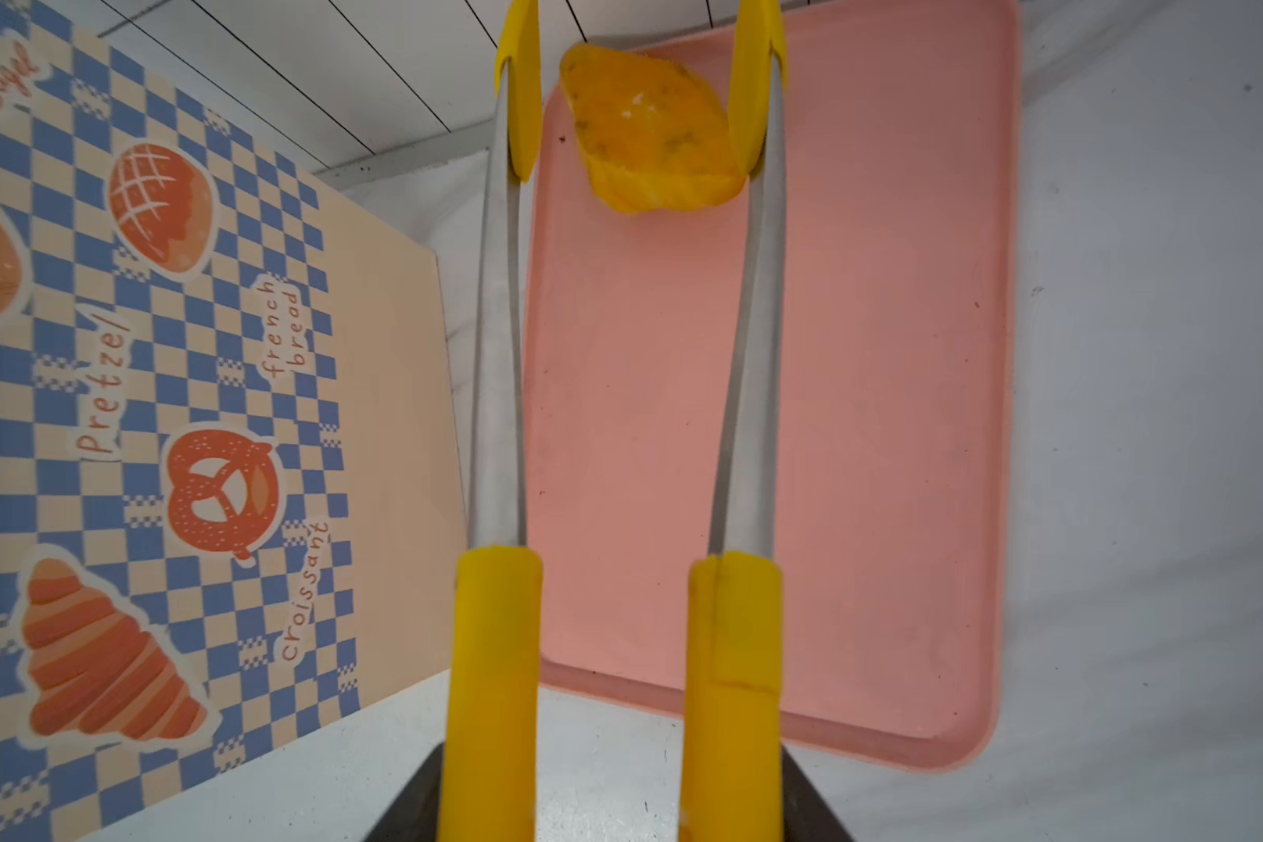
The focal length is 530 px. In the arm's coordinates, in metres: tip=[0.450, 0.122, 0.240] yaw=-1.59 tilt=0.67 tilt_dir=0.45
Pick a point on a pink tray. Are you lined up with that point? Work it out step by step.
Pink tray: pixel (903, 92)
Going straight down, the gripper lands at: (612, 769)
Error right in the image ≈ 0.093 m
Error up in the image ≈ 0.264 m
Image right, in the arm's axes = (cos(yaw), sin(yaw)) = (cos(-1.59), sin(-1.59)) = (-0.019, -1.000)
Image up, in the arm's axes = (-sin(yaw), cos(yaw)) = (1.000, -0.019)
Move = error right × image right + error up × image up = 0.093 × (-0.019, -1.000) + 0.264 × (1.000, -0.019) = (0.262, -0.098) m
New position = tip + move = (0.450, 0.122) + (0.262, -0.098) = (0.712, 0.024) m
Distance to move = √(0.262² + (-0.098)²) = 0.280 m
Lined up (within 0.02 m)? 0.280 ≥ 0.02, so no
